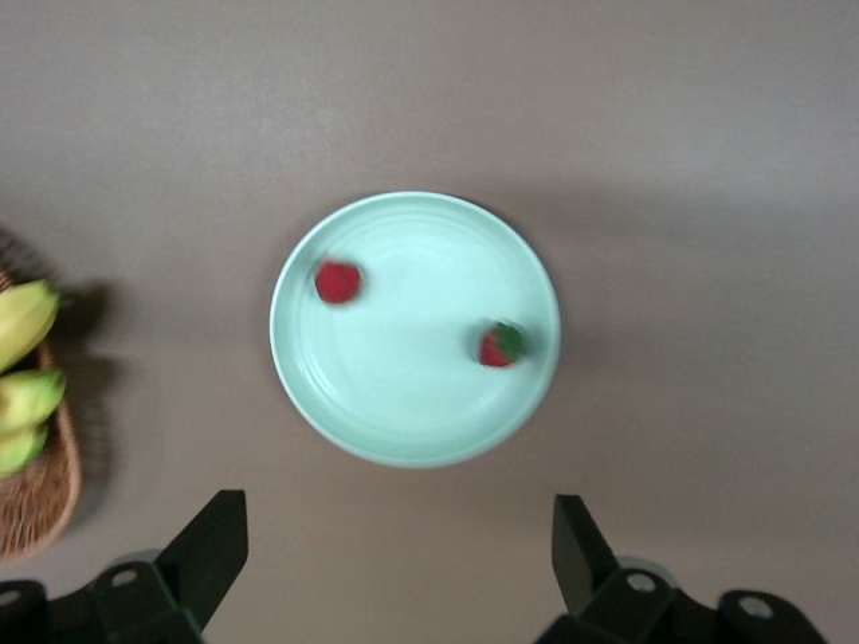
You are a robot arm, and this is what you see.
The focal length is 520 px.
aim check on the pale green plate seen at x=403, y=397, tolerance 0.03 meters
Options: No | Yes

Yes

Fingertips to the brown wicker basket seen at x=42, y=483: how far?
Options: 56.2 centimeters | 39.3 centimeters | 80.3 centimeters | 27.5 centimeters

39.3 centimeters

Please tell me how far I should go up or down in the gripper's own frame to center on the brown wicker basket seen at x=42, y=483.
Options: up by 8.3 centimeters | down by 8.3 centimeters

down by 8.3 centimeters

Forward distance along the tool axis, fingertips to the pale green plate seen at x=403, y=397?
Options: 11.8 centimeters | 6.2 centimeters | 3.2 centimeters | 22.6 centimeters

22.6 centimeters

